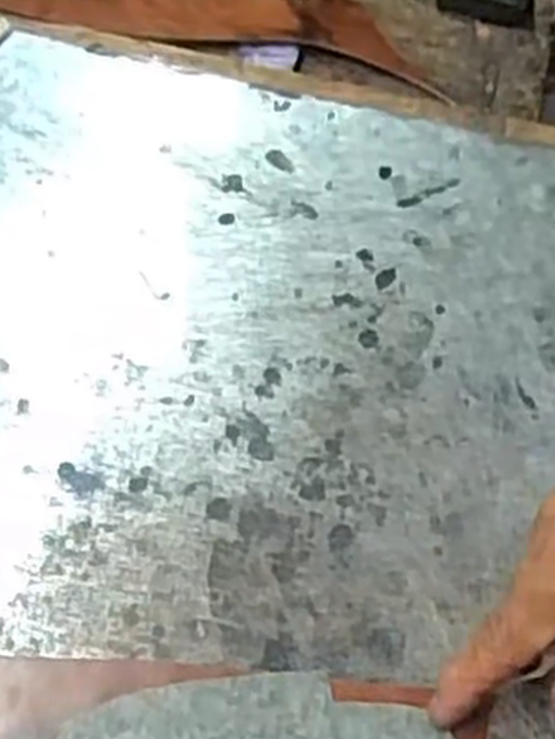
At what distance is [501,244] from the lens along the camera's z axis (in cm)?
53.2

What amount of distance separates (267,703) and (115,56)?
0.35 meters

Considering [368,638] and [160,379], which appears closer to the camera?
[368,638]

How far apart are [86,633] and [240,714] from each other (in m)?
0.07

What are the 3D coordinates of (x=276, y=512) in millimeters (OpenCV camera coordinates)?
(-1, 60, 464)

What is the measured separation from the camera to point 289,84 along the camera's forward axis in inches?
22.82

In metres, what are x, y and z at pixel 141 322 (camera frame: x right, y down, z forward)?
(-0.063, -0.022, 0.506)

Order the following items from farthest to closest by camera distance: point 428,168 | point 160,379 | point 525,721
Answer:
1. point 428,168
2. point 160,379
3. point 525,721

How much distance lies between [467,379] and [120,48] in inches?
10.51

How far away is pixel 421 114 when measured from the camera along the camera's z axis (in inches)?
22.59

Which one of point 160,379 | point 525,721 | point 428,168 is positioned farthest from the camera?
point 428,168

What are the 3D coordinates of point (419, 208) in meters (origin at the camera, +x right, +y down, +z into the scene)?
(0.069, -0.079, 0.540)

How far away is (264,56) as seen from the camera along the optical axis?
60.3cm

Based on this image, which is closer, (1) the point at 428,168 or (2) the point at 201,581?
(2) the point at 201,581

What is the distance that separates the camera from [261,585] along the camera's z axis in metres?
0.45

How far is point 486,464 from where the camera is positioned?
477 mm

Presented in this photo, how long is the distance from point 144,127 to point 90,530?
0.22 m

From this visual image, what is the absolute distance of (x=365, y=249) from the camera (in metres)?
0.53

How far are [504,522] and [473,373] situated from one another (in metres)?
0.07

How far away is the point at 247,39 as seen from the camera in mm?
609

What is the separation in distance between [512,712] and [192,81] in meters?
0.35

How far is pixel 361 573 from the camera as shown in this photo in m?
0.45
